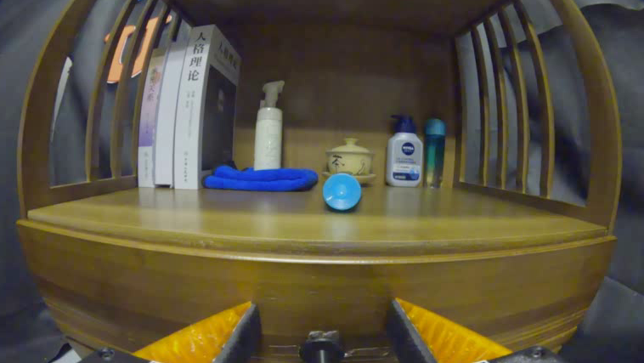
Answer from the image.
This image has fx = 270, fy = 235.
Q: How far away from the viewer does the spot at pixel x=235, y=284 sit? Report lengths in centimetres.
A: 12.5 centimetres.
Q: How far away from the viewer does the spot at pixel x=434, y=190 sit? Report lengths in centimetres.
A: 39.8 centimetres.
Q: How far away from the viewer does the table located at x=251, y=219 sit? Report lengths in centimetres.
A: 17.2 centimetres.
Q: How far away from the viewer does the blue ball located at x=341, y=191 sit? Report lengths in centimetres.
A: 21.6 centimetres.
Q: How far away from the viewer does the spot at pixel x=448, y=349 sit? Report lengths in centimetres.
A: 8.0 centimetres.
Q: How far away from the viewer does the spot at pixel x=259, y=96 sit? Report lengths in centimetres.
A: 45.8 centimetres.
